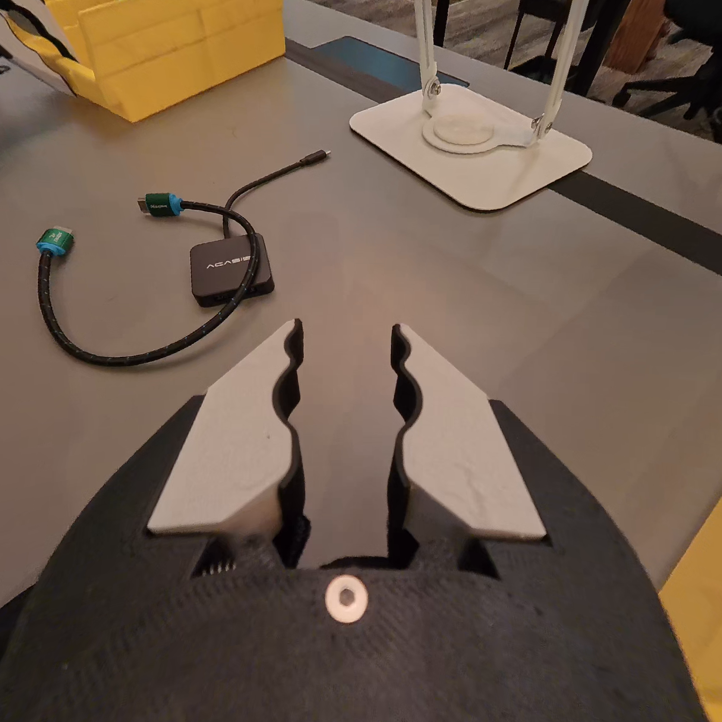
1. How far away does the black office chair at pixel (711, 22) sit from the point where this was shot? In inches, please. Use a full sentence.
The distance between the lens and the black office chair at pixel (711, 22) is 50.3 in.
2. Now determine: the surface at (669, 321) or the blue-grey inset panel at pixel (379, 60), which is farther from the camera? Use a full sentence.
Of the two, the surface at (669, 321) and the blue-grey inset panel at pixel (379, 60), the farther is the blue-grey inset panel at pixel (379, 60).
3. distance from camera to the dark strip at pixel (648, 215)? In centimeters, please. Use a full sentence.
From the lens, the dark strip at pixel (648, 215) is about 31.4 cm away.
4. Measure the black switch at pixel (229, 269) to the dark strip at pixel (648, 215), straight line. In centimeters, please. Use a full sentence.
The distance separating the black switch at pixel (229, 269) and the dark strip at pixel (648, 215) is roughly 35.9 cm.
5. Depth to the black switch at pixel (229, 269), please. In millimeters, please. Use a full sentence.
Seen from the camera, the black switch at pixel (229, 269) lies at a depth of 266 mm.
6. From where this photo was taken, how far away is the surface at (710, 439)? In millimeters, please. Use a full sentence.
The surface at (710, 439) appears at a camera distance of 208 mm.
